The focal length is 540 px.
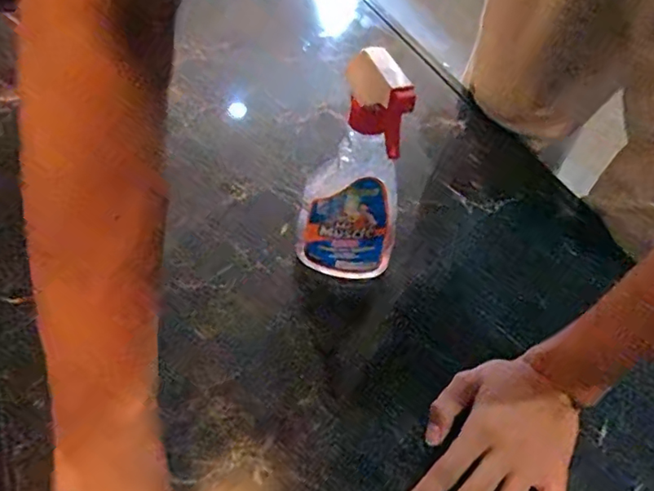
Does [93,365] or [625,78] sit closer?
[93,365]

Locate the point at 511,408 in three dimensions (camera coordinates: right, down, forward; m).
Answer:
(0.142, 0.125, 0.414)

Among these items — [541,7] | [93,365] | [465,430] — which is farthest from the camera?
[541,7]

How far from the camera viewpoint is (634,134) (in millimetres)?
554

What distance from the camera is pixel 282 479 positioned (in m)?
0.408

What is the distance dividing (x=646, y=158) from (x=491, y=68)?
223 millimetres

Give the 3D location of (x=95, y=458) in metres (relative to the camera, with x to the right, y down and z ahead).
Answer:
(-0.125, 0.115, 0.291)

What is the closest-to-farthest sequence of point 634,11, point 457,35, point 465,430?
point 465,430
point 634,11
point 457,35

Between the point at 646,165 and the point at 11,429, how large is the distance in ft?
2.018

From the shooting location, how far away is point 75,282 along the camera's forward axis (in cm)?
29.0

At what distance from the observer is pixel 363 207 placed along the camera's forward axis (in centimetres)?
46.3

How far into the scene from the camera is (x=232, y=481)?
39.3cm

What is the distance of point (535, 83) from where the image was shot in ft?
2.006

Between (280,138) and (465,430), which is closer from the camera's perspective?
(465,430)

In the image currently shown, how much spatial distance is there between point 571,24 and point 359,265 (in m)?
0.327

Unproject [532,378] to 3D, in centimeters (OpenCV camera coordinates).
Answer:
(16.4, 10.7, 43.3)

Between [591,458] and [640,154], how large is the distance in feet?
0.997

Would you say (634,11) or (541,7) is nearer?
(634,11)

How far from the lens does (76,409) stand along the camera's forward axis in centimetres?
29.0

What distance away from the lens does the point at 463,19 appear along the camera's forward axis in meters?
2.172

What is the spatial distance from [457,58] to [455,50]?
3.3cm

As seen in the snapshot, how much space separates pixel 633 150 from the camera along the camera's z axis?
0.551 metres

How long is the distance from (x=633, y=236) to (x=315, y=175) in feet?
1.055
